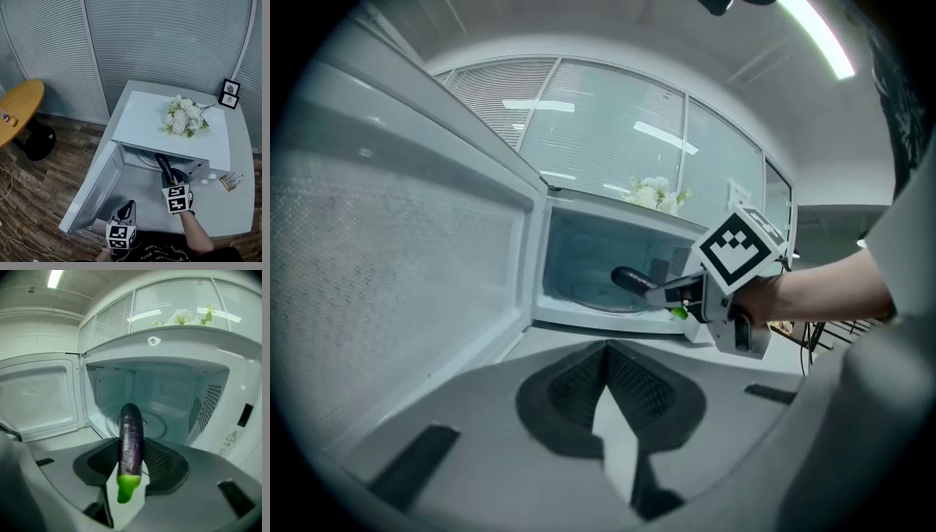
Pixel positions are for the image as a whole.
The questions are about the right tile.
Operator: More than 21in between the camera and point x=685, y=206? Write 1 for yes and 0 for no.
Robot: 1
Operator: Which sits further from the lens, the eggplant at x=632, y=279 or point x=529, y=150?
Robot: Point x=529, y=150.
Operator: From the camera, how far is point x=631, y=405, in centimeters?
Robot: 7.4cm.
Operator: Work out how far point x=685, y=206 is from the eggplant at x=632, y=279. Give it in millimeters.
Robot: 1004mm.
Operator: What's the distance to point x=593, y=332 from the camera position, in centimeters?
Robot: 30.1cm.
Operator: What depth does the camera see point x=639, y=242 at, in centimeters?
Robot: 54.3cm.
